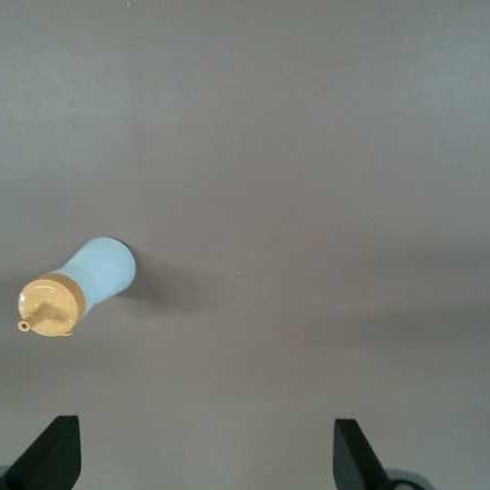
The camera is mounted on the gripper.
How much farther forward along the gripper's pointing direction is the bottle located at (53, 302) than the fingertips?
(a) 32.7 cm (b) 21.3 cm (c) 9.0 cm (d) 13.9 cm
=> (b) 21.3 cm
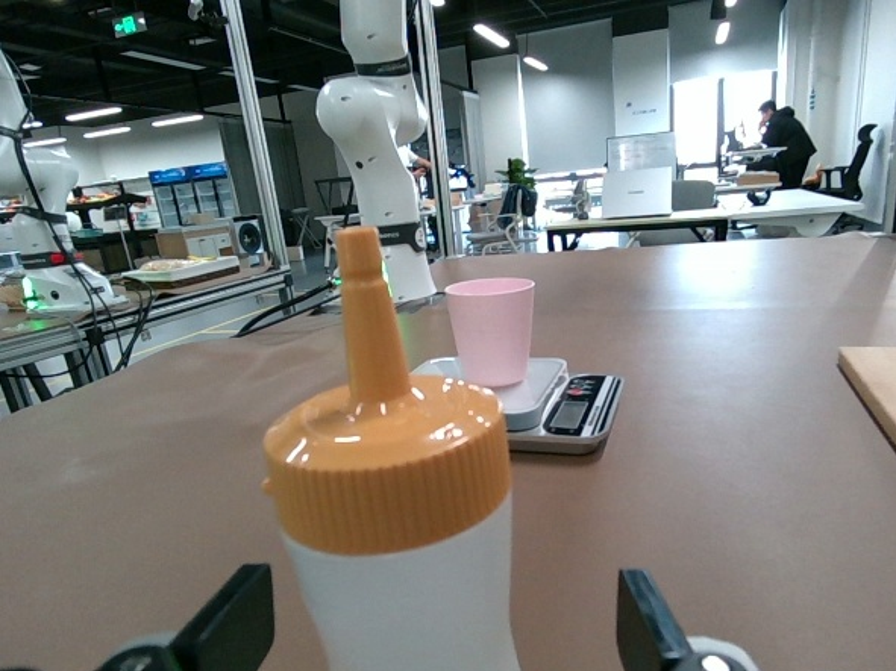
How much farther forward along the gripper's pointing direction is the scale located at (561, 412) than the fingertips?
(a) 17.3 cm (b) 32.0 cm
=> (b) 32.0 cm
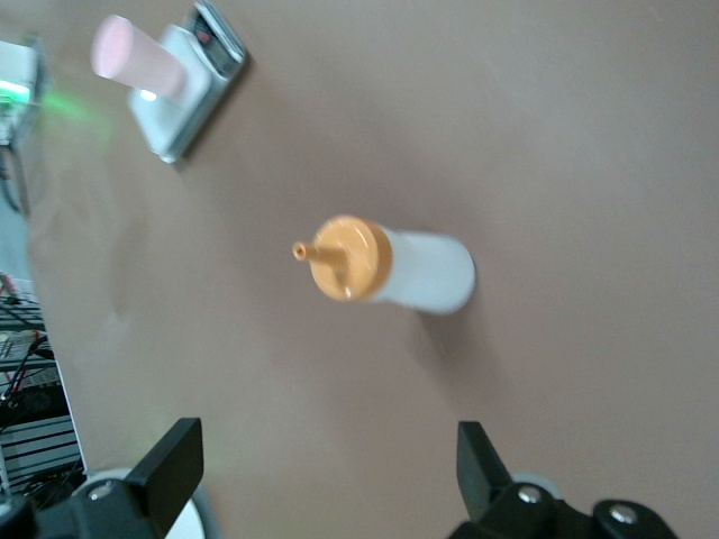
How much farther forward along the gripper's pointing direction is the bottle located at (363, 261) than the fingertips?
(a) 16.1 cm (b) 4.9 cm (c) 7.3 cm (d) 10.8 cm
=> (d) 10.8 cm
